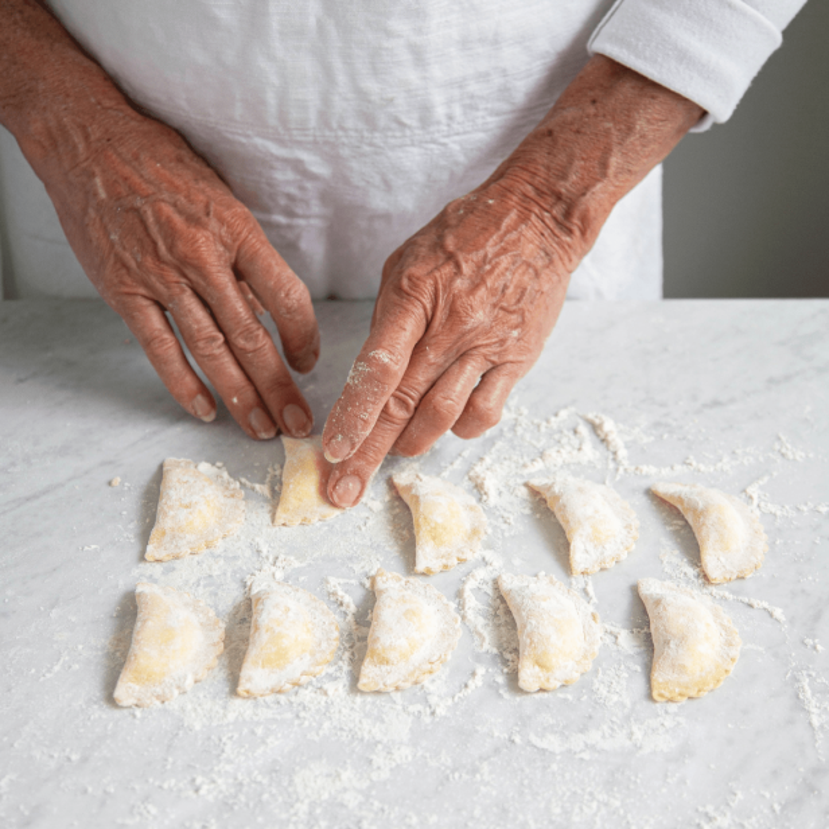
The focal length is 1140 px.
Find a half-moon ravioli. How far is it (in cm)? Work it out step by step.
Location: (687, 641)
Endpoints: (669, 582), (701, 695)
Apparent span = sqrt((701 - 669)^2 + (695 - 582)^2) = 117 px
Actual span: about 5.8 cm
Depth = focal length * actual span / apparent span = 1140 * 5.8 / 117 = 56.5 cm
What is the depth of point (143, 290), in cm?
67.7
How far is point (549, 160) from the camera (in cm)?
67.7
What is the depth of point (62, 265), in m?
0.825
